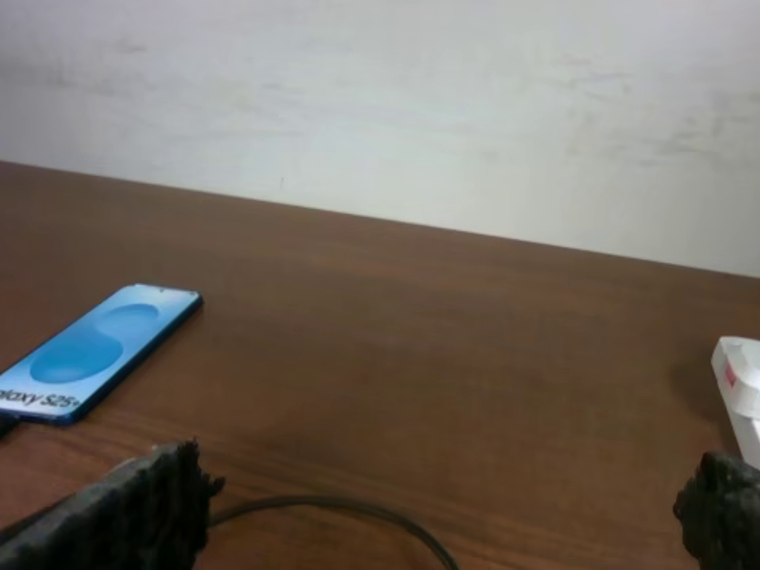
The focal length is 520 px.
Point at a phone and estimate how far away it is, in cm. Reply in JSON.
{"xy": [53, 387], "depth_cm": 33.6}
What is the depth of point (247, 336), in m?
0.416
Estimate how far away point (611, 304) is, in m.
0.510
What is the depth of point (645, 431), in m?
0.355
